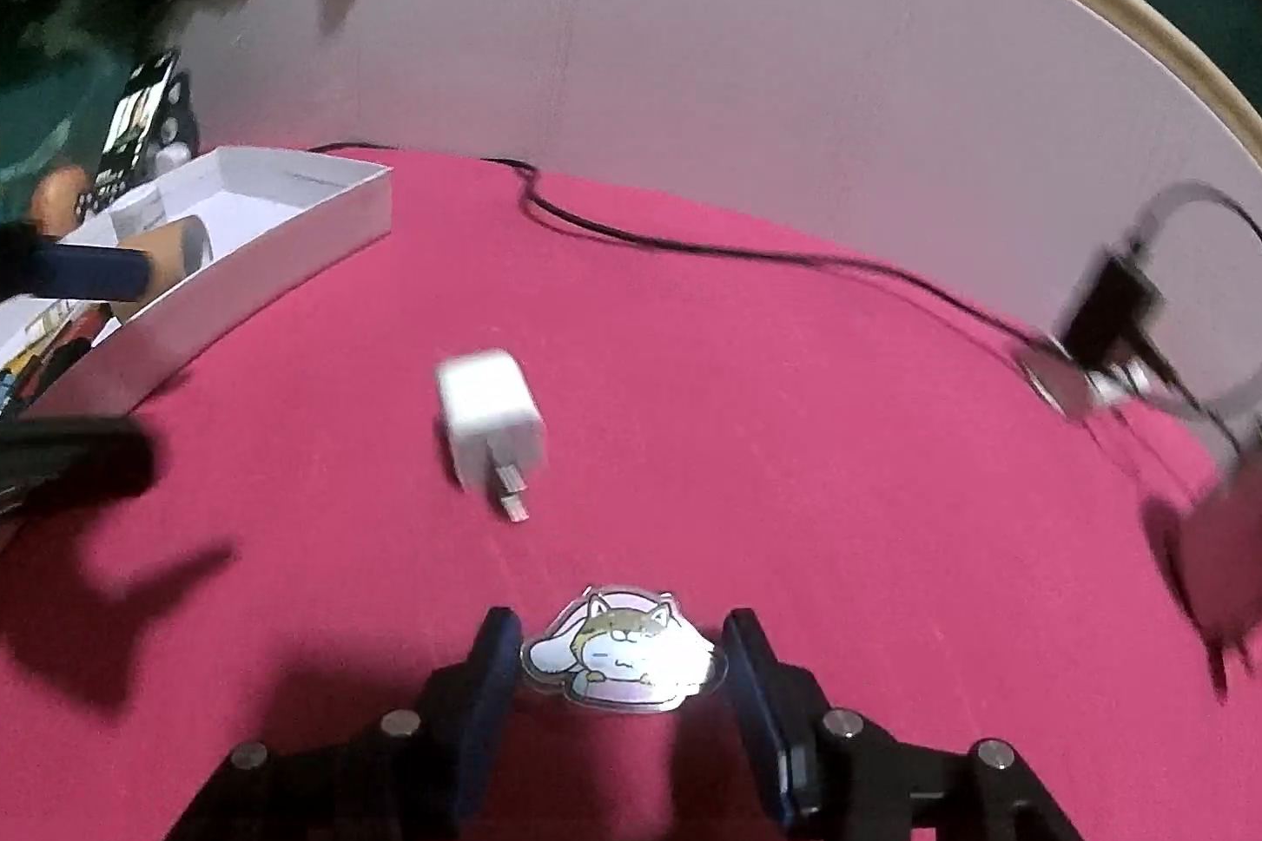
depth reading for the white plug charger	14cm
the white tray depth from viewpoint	19cm
